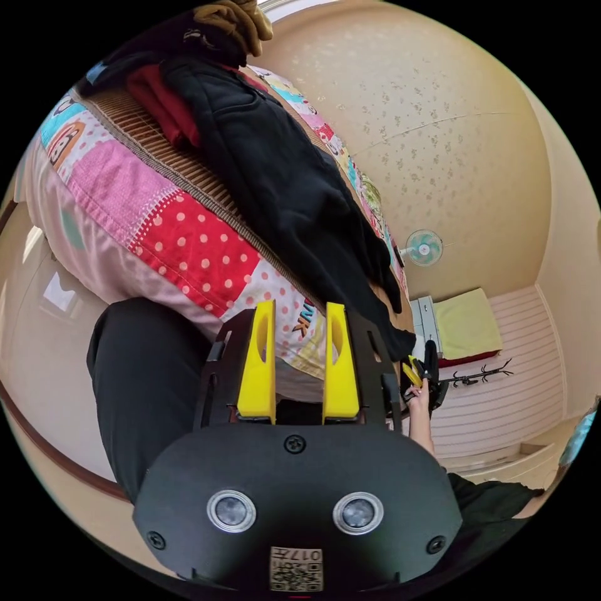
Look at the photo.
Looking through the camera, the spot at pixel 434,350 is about 0.857 m away.
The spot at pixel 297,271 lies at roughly 0.243 m from the camera.
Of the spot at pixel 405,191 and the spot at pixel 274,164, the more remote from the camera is the spot at pixel 405,191.
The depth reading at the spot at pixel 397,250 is 1.794 m.
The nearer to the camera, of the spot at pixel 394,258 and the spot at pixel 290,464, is the spot at pixel 290,464.
